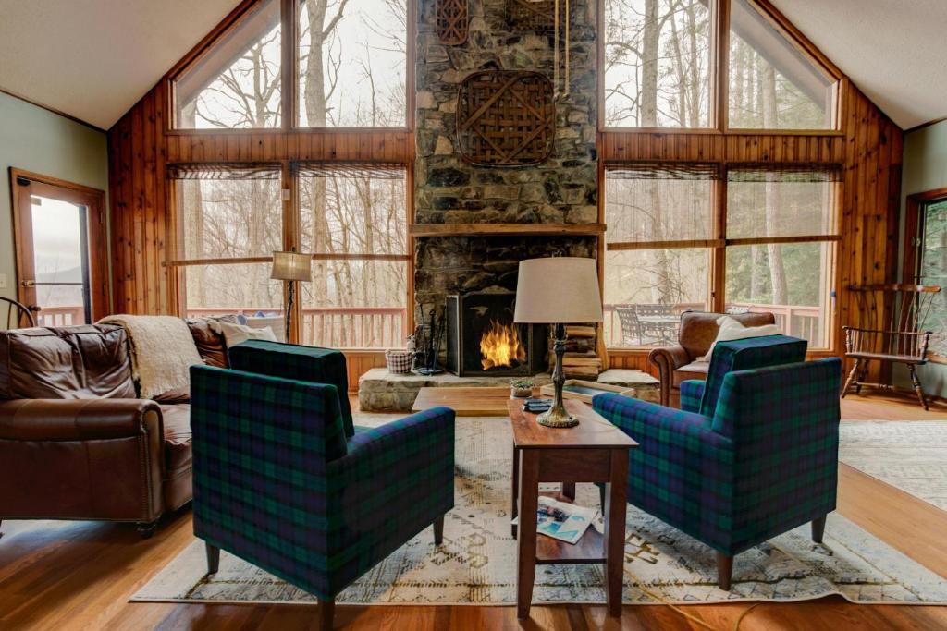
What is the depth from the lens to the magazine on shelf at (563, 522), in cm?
196.6
